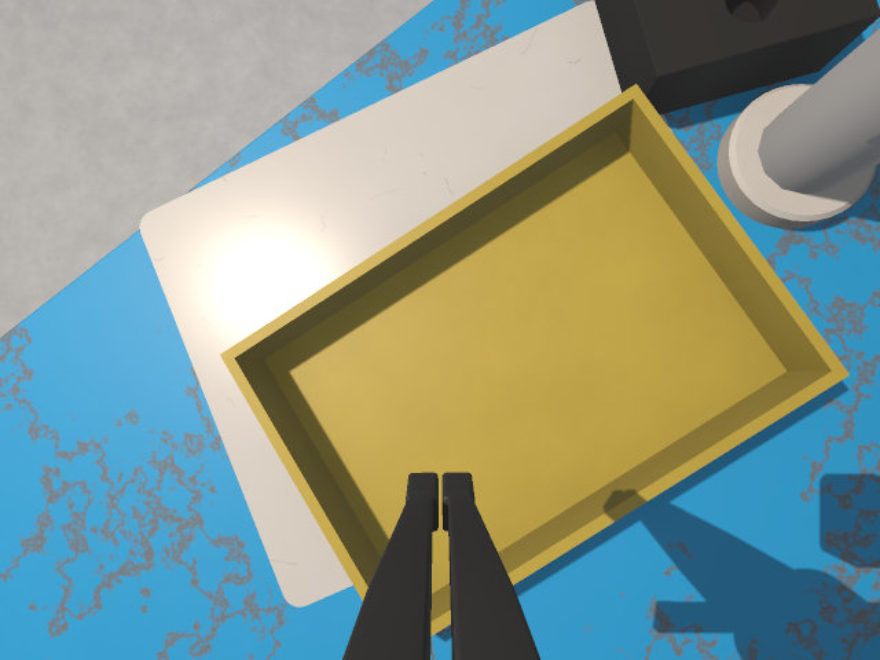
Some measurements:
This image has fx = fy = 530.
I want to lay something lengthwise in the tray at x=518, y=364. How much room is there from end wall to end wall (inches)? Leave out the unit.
11.2

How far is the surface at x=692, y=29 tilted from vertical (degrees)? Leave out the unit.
90

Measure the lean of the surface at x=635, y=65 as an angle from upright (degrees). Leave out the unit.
0

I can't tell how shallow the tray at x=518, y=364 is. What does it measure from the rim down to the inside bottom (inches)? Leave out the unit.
1.7

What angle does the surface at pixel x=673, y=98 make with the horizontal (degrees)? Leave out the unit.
90

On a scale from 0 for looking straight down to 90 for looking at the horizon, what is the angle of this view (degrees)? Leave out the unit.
7

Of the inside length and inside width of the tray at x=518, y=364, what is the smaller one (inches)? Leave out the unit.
7.5

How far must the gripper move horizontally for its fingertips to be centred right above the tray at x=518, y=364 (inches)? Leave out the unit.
2.0

